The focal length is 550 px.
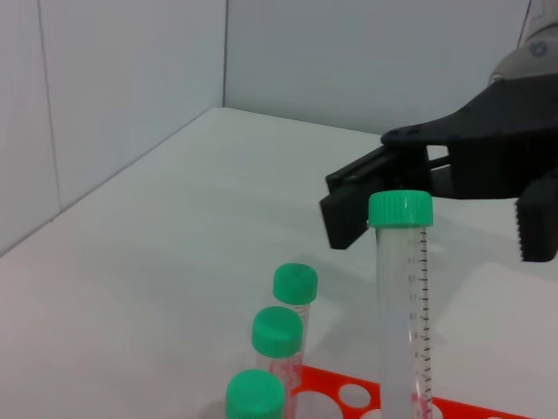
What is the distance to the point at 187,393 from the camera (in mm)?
345

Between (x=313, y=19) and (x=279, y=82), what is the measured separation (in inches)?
3.89

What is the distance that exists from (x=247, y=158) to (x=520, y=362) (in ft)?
1.24

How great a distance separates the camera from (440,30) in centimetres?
71.5

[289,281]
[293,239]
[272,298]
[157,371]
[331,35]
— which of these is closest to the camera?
[289,281]

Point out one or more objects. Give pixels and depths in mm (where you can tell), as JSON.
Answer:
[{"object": "tube", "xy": [403, 300]}, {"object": "rack", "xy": [349, 402], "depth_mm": 284}]

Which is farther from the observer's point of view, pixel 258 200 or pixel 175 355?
pixel 258 200

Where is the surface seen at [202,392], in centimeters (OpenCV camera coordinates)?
(-4.8, 11.4, 34.7)

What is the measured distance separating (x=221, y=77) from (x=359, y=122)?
211 mm

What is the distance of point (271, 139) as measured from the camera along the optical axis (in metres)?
0.72

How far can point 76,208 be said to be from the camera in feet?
1.72

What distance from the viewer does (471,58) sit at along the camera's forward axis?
28.32 inches

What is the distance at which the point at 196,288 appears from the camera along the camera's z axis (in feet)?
1.43

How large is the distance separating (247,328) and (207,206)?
183 millimetres

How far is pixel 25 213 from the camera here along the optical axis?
469 millimetres

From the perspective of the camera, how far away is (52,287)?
421 millimetres

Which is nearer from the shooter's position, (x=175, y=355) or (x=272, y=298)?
(x=175, y=355)

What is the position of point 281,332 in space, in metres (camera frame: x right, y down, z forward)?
(0.001, 0.050, 0.225)
